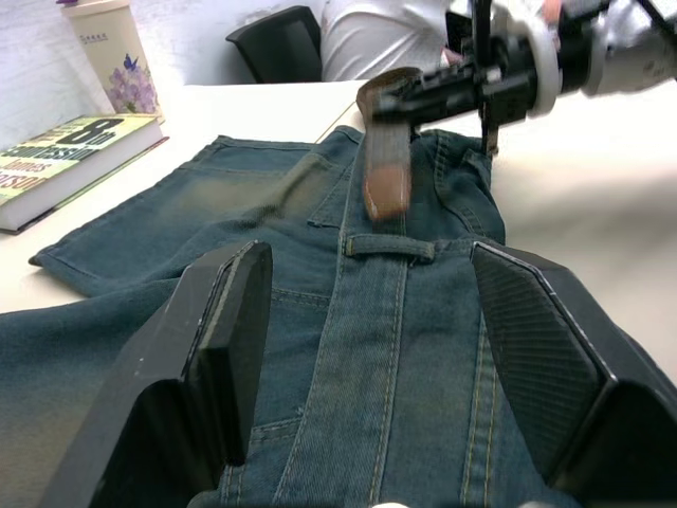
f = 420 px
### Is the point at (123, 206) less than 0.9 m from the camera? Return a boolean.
True

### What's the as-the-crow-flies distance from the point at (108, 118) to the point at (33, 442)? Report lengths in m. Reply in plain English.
The distance of the point at (108, 118) from the point at (33, 442) is about 0.496 m.

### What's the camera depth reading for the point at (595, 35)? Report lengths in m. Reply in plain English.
The point at (595, 35) lies at roughly 0.249 m from the camera.

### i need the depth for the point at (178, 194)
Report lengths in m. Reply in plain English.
From the lens, the point at (178, 194) is about 0.419 m away.

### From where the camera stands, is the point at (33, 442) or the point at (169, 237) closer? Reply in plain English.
Comparing how far the point at (33, 442) and the point at (169, 237) are from the camera, the nearer is the point at (33, 442).

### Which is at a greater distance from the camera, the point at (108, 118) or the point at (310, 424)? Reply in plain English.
Measured from the camera, the farther of the point at (108, 118) and the point at (310, 424) is the point at (108, 118).

